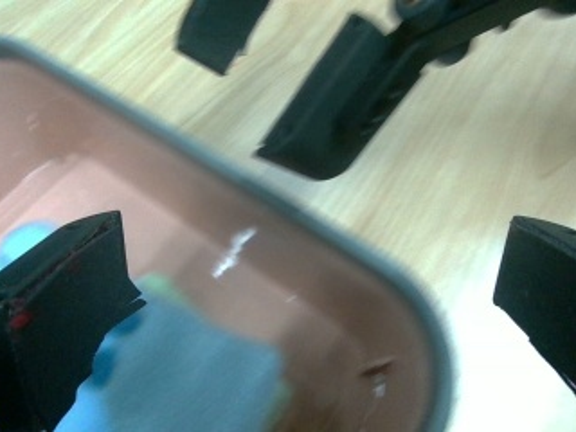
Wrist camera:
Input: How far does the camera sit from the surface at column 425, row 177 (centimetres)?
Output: The camera is 24.5 centimetres from the surface at column 425, row 177.
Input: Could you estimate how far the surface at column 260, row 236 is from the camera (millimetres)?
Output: The surface at column 260, row 236 sits about 175 millimetres away.
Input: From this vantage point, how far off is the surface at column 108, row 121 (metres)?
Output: Depth: 0.179 metres.
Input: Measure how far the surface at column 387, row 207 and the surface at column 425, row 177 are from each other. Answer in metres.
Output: ~0.033 metres
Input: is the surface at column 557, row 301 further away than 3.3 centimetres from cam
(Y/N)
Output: Y
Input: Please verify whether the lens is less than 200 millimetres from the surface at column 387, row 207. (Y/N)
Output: N
